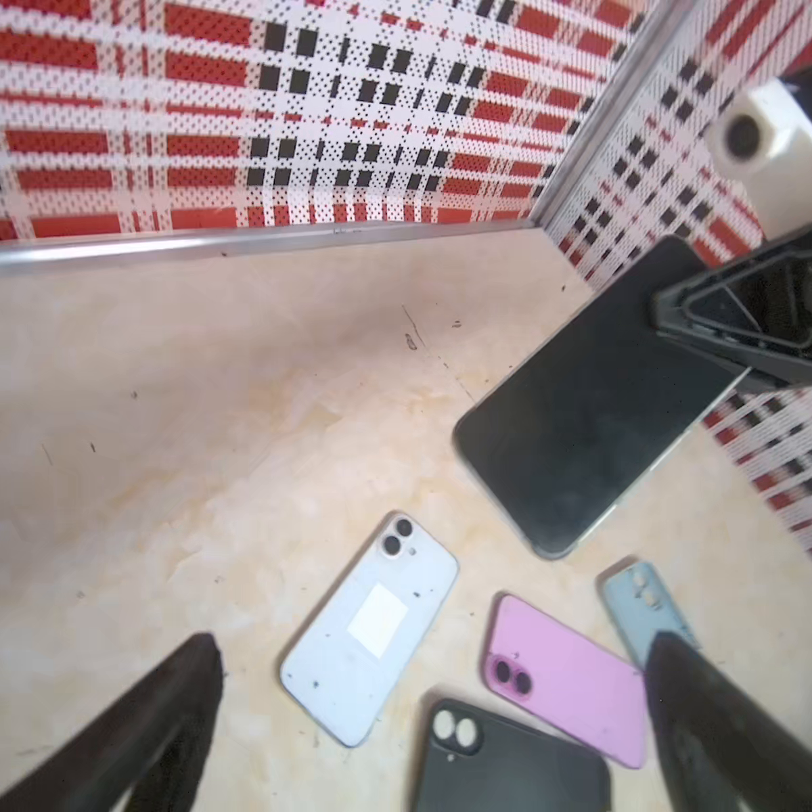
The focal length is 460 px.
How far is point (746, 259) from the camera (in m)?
0.203
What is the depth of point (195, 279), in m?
0.438
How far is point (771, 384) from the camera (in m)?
0.217
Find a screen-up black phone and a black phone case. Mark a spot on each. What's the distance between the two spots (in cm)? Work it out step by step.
Screen-up black phone: at (600, 401), depth ~ 20.1 cm
Black phone case: at (524, 771), depth ~ 32.3 cm
Gap in the image plane ~ 24.4 cm
Depth gap = 32.3 - 20.1 = 12.2 cm
Distance = sqrt(gap in the image plane**2 + depth gap**2) = sqrt(24.4**2 + 12.2**2) = 27.3 cm
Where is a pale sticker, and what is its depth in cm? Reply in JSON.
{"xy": [375, 624], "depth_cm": 33.1}
